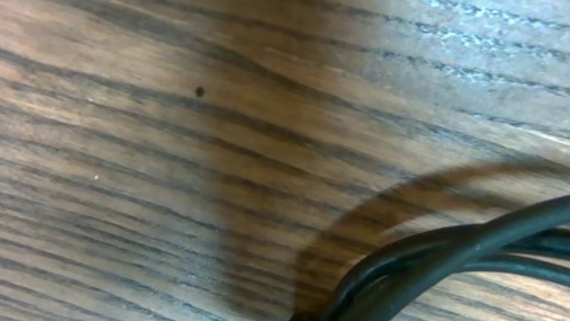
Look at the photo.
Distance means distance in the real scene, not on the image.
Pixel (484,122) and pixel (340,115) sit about 0.03 m from each other.
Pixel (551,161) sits 0.08 m from the camera.
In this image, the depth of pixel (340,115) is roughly 0.08 m.
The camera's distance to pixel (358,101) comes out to 0.08 m.
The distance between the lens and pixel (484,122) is 0.08 m.
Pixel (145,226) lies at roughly 0.09 m from the camera.
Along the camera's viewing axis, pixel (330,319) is 0.09 m out.
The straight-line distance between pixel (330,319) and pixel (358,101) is 0.04 m.
